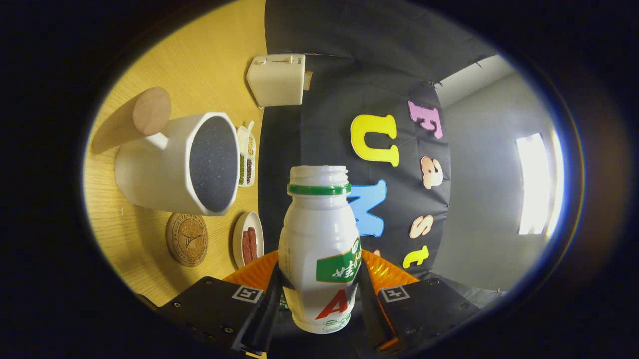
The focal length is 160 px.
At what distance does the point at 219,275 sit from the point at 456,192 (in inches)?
59.54

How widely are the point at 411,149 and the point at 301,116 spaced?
690mm

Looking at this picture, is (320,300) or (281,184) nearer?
(320,300)

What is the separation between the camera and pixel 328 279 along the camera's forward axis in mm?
84

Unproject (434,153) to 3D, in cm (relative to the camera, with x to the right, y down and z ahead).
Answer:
(77.1, -25.5, 93.2)

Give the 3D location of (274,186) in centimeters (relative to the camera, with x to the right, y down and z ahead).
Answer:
(-22.2, 0.5, 72.8)

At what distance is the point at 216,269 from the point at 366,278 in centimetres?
24.8

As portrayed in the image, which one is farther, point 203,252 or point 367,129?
point 367,129

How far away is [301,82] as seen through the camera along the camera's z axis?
0.37 metres

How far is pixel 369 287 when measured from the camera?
0.08 m

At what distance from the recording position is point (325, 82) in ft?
2.60

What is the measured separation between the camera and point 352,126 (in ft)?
2.69

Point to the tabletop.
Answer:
[199,60]

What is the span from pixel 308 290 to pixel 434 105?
1.53 meters

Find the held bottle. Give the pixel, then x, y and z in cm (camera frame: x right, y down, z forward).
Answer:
(319, 239), at (-0.2, 3.4, 8.5)

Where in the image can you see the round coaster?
[187,239]

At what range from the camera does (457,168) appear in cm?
103.5

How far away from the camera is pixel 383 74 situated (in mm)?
861

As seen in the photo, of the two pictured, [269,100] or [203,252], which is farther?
[269,100]

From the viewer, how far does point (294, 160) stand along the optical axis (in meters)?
0.75
